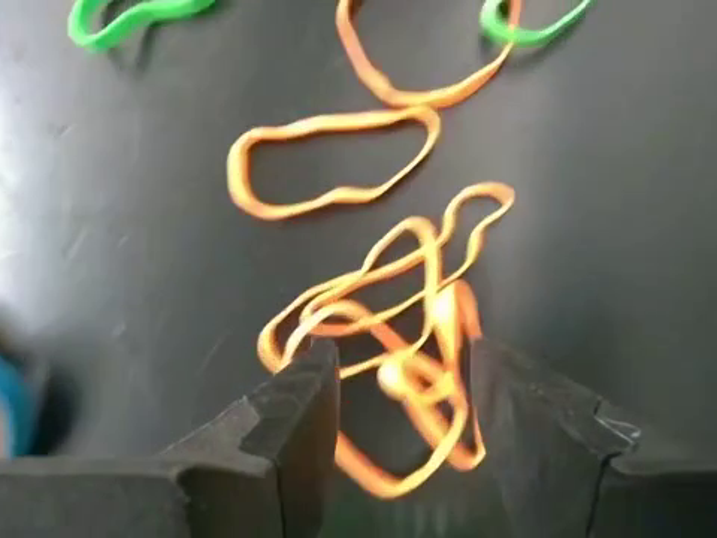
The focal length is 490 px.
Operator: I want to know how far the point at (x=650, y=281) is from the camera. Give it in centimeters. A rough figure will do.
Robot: ~16 cm
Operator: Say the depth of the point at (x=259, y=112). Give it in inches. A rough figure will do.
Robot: ~7 in
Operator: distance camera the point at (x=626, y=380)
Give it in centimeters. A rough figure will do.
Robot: ~16 cm
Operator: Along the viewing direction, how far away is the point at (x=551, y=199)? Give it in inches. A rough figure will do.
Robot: ~6 in
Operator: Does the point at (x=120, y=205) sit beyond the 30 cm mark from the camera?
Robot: No
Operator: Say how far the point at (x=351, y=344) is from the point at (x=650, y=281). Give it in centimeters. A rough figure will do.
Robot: ~10 cm
